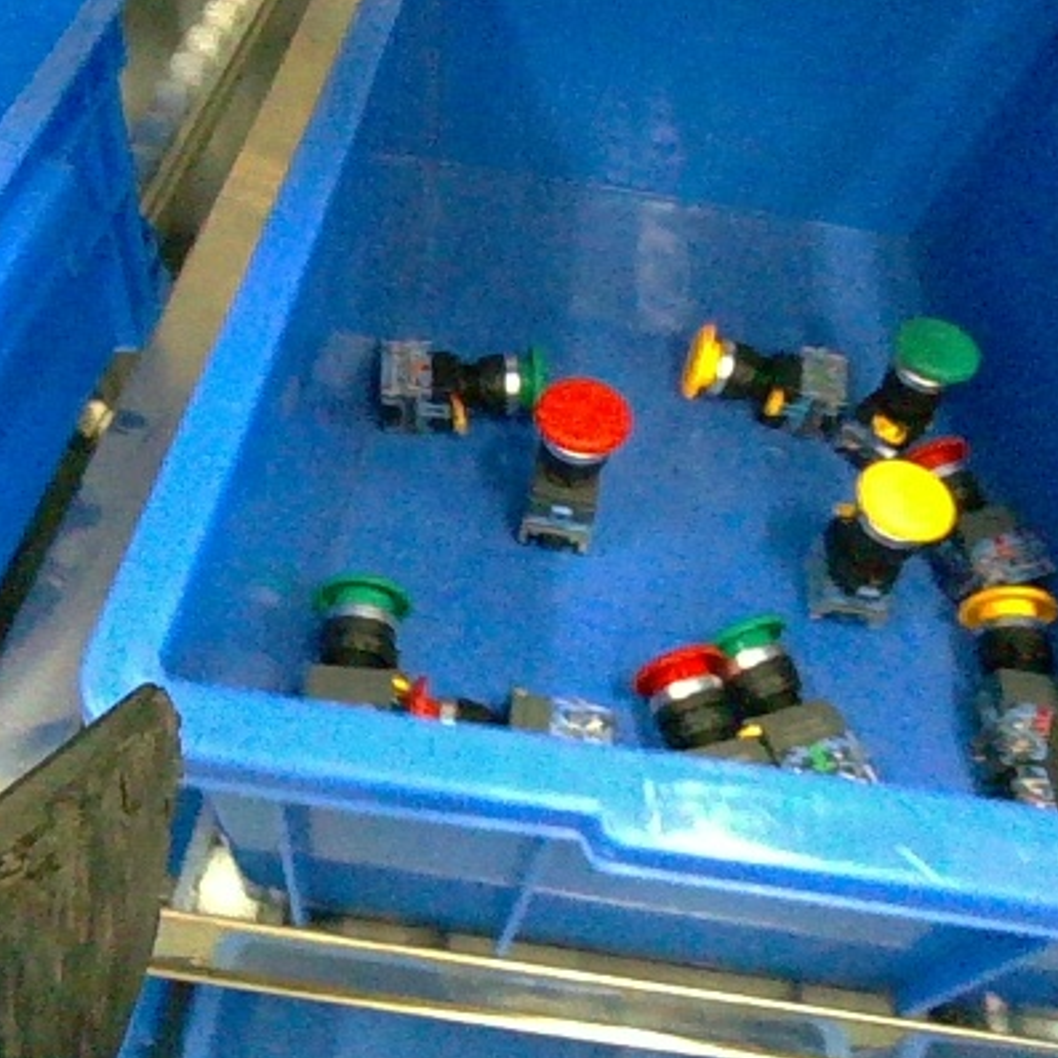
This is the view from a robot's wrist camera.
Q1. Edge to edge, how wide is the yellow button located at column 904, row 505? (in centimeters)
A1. 4.0 cm

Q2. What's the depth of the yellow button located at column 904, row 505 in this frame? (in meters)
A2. 0.414 m

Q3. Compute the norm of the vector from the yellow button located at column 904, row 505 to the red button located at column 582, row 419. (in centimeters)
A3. 13.0 cm

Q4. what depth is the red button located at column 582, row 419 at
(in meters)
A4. 0.425 m

